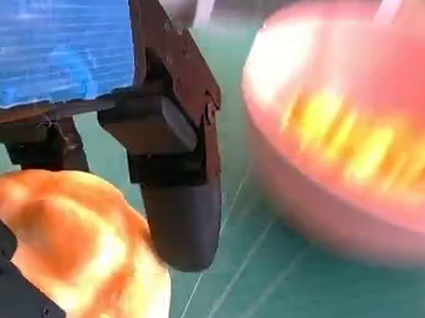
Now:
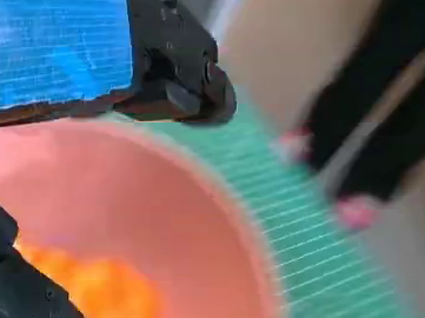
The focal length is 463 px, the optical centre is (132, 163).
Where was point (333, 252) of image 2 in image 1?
out of view
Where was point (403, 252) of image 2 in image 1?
out of view
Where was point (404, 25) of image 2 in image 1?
out of view
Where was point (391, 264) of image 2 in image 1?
out of view
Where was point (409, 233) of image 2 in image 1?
out of view
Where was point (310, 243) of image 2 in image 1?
out of view
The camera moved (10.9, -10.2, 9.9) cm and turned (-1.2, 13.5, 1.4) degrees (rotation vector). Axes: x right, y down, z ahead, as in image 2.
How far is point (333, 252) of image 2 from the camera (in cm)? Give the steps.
In image 1: out of view, so can't triangulate
Depth ≈ 36.4 cm
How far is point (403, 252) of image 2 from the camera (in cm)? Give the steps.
In image 1: out of view, so can't triangulate
Depth ≈ 133.7 cm
